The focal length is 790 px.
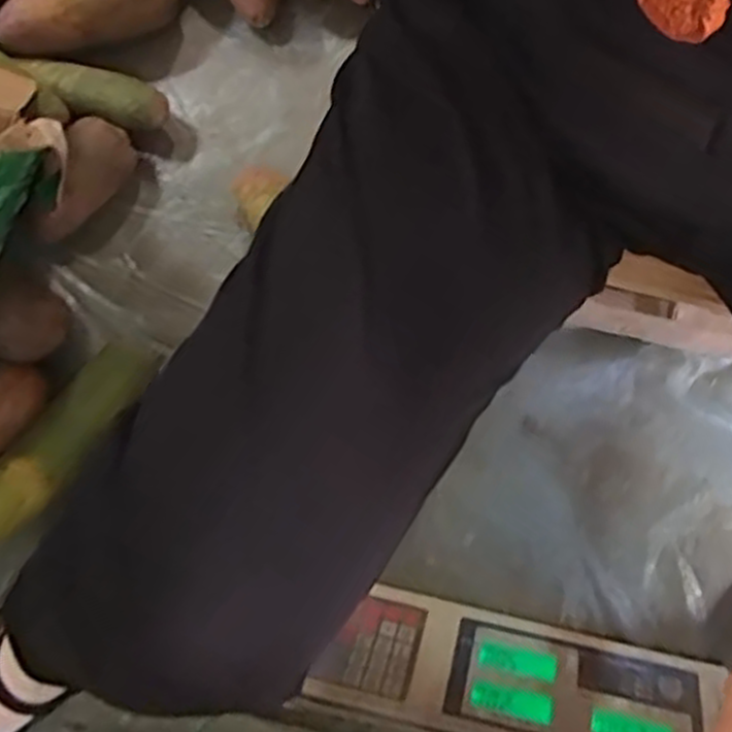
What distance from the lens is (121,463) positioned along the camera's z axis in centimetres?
31.3

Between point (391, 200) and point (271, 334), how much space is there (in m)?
0.07

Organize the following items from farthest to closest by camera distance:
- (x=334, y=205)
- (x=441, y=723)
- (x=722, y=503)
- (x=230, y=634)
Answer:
(x=722, y=503) → (x=441, y=723) → (x=334, y=205) → (x=230, y=634)

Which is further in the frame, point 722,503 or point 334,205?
point 722,503

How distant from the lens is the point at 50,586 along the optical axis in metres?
0.29

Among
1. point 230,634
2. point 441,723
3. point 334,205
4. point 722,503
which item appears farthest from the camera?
point 722,503

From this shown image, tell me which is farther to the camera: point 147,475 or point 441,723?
point 441,723

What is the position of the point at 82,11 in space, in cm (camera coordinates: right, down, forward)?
(-25.8, -33.0, 72.3)

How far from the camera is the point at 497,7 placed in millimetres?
332

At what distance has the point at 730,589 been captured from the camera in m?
0.64

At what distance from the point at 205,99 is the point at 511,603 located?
1.752 feet

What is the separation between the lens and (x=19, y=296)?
0.69 metres

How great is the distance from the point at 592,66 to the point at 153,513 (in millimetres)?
241

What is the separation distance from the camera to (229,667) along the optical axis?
0.30 m

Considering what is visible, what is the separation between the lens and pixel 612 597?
651 mm

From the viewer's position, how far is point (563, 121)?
1.116ft

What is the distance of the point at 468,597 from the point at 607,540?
11.9 cm

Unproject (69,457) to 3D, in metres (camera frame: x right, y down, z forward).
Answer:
(-0.224, 0.061, 0.681)

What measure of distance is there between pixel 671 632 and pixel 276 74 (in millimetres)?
610

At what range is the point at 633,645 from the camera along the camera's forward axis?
24.99 inches

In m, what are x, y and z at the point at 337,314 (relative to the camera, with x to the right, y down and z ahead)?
(-0.009, -0.022, 0.316)

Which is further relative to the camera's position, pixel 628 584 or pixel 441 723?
pixel 628 584

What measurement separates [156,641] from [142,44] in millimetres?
674
